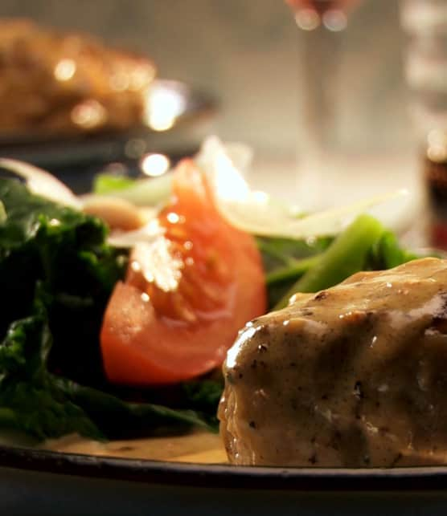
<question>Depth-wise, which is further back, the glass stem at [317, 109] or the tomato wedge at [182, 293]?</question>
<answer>The glass stem</answer>
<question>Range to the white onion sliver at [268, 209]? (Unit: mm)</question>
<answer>Approximately 432 millimetres</answer>
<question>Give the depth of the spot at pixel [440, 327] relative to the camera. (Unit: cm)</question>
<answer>Approximately 30.0 centimetres</answer>
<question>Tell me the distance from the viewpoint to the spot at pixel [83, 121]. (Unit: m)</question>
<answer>Approximately 0.686 metres</answer>
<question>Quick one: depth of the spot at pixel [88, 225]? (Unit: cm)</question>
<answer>Approximately 40.0 centimetres</answer>
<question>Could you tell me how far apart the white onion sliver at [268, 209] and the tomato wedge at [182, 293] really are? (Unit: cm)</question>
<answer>Approximately 5.0 centimetres</answer>
